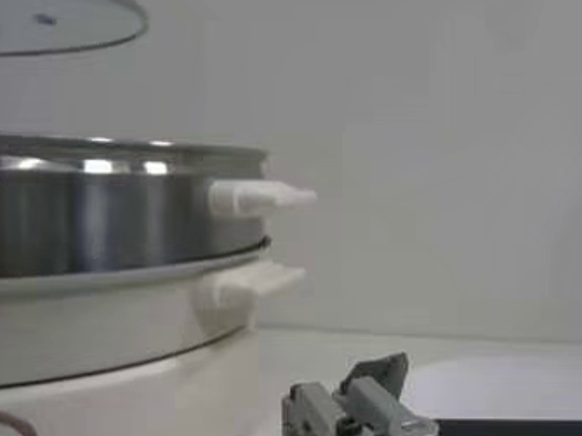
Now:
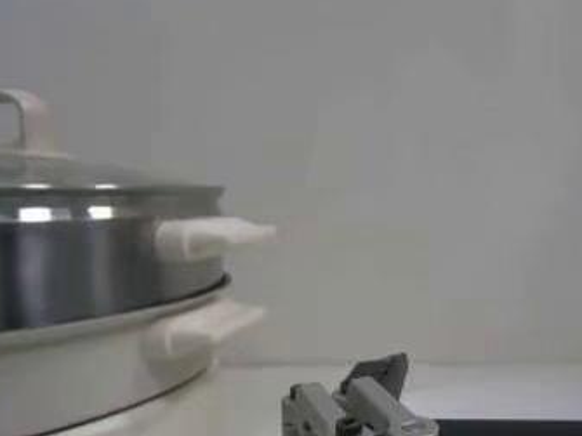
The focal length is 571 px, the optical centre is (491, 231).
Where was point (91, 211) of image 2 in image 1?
[147, 166]
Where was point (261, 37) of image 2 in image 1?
[300, 8]
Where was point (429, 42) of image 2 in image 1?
[465, 18]
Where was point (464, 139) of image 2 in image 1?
[495, 116]
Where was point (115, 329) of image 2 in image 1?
[168, 278]
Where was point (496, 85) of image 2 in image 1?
[528, 64]
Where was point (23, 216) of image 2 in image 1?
[88, 167]
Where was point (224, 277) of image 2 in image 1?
[265, 238]
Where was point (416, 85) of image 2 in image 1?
[449, 61]
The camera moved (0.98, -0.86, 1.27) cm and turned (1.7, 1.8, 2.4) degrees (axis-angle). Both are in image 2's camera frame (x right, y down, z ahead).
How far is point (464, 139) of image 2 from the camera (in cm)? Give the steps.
Match in image 1: (495, 116)
Lens distortion: small
With the camera's turn undone = (495, 116) rotated by (-1.7, -1.8, -2.4) degrees = (473, 134)
Parallax in x = 473 − 464 = 9 px, too small to triangulate
Depth by eye ≈ 69.7 cm
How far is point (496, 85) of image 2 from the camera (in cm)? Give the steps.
Match in image 1: (528, 64)
Lens distortion: small
With the camera's turn undone = (528, 64) rotated by (-1.7, -1.8, -2.4) degrees = (503, 81)
Parallax in x = 503 − 496 = 7 px, too small to triangulate
Depth by eye ≈ 69.1 cm
